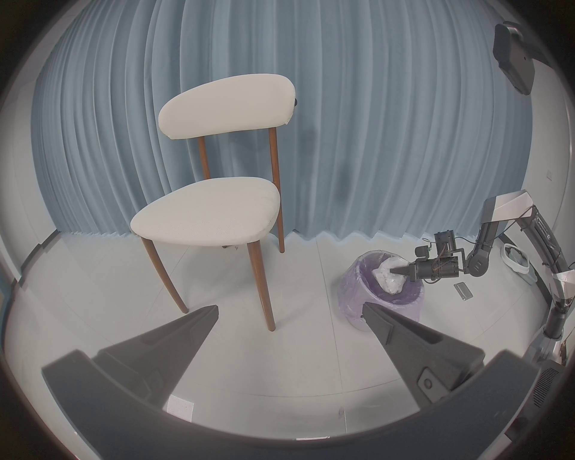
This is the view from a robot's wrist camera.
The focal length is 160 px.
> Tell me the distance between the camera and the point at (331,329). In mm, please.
Estimated at 506 mm.
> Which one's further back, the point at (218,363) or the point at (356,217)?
It would be the point at (356,217).
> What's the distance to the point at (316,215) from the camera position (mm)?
832 mm, roughly.
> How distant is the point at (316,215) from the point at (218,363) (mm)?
Looks like 789 mm.
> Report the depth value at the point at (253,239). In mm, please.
Estimated at 276 mm.
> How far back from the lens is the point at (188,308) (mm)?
Roughly 549 mm from the viewpoint.
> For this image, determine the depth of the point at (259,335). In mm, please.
It's 489 mm away.
